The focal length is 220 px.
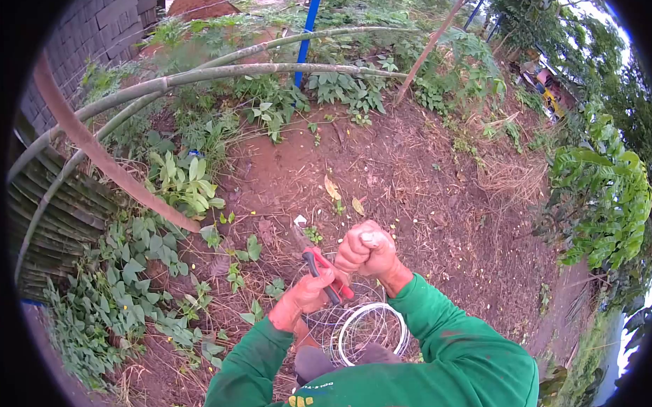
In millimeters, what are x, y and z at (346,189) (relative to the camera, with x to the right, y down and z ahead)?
(136, -92, 1465)

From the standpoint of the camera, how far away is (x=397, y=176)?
160.9cm

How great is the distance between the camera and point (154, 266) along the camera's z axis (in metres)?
0.924

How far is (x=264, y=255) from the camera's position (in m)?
1.172

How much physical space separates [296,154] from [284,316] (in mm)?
1163

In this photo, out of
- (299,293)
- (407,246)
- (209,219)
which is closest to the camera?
(299,293)

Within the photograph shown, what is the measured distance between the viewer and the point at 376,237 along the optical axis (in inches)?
10.84

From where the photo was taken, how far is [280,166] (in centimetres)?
134.9

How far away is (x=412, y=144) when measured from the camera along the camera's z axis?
5.745ft

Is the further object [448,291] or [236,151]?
[448,291]

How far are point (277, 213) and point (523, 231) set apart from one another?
3040mm

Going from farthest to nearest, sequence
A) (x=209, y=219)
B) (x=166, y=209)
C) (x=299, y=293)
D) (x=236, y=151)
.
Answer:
(x=236, y=151)
(x=209, y=219)
(x=166, y=209)
(x=299, y=293)

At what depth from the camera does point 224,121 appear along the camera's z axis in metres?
1.140

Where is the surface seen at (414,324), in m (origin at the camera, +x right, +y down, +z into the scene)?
(0.154, 0.217, 0.320)

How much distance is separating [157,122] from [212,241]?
3.050 ft

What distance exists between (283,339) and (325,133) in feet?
4.557

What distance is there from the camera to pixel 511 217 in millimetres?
1910

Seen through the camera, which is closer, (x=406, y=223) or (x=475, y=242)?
(x=406, y=223)

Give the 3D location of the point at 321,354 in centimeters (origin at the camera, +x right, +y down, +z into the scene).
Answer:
(-2.3, 56.3, 66.5)

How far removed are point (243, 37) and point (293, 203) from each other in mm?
1138

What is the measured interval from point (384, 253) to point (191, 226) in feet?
3.557

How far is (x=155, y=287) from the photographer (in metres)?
0.878

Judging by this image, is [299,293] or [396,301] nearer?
[396,301]
